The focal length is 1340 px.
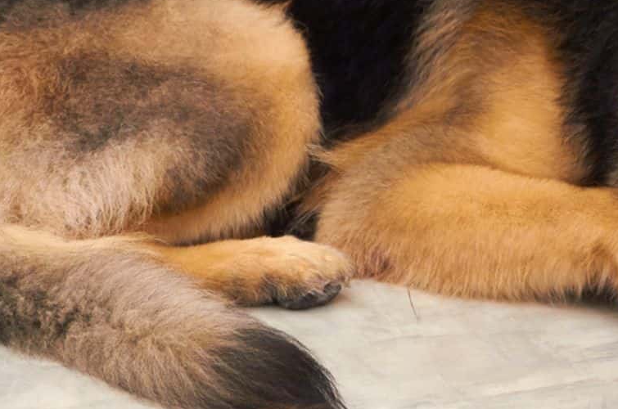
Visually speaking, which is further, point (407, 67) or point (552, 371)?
point (407, 67)

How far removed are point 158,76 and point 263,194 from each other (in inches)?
14.6

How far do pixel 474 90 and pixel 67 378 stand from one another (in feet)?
3.91

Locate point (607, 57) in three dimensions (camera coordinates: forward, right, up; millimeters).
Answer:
(3076, 694, 342)

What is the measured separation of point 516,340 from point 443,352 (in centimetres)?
18

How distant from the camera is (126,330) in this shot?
2.63 m

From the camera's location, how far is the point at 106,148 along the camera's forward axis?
300 centimetres

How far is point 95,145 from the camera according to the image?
3001mm

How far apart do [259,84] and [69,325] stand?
776 mm

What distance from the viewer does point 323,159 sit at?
10.7 feet

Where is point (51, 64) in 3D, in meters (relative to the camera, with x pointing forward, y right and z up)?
(3.05, -0.57, 0.31)

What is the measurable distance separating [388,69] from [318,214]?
0.40m

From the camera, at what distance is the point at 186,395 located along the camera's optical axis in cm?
255

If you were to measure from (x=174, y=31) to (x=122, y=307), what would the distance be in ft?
2.56

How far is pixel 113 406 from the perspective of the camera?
2602 millimetres

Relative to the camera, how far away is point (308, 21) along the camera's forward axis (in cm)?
330

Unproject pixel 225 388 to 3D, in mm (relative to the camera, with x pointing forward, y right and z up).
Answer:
(2526, -155, -344)

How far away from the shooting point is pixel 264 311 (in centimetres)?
298

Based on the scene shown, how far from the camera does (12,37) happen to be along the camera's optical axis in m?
3.07
